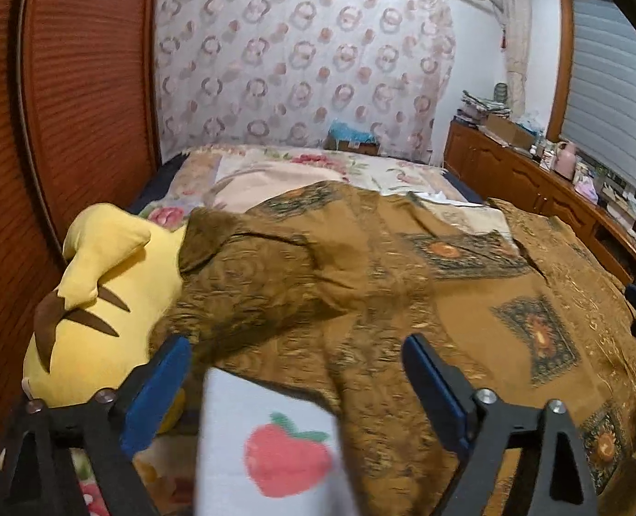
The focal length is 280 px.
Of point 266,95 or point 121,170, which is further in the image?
point 266,95

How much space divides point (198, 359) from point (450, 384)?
0.144 meters

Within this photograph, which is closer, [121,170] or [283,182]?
[283,182]

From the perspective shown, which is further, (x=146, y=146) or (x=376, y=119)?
(x=376, y=119)

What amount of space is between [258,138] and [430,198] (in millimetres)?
1810

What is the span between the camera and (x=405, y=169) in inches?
53.79

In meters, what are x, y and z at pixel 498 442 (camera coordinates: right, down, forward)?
(0.046, 0.045, 0.049)

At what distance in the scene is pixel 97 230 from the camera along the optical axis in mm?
325

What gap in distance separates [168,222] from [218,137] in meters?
1.518

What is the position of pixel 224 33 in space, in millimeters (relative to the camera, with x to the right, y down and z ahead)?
(-596, -1536, 1406)

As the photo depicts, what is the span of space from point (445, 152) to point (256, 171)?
2313mm

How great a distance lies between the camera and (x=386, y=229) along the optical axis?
305 mm

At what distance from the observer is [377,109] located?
1.894m

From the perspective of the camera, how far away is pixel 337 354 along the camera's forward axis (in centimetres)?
18.2

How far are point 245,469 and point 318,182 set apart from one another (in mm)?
288

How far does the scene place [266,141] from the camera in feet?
6.403

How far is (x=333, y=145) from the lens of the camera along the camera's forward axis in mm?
1872

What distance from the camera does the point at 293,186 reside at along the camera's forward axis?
0.319 metres

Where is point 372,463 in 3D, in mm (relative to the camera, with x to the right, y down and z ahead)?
(32, 111, 124)

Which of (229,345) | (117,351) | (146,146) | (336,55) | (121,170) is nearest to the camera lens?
(229,345)

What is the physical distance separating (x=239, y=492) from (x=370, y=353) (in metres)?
0.124

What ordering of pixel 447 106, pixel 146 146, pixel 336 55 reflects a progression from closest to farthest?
pixel 146 146, pixel 336 55, pixel 447 106

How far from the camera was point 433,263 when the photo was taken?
265mm
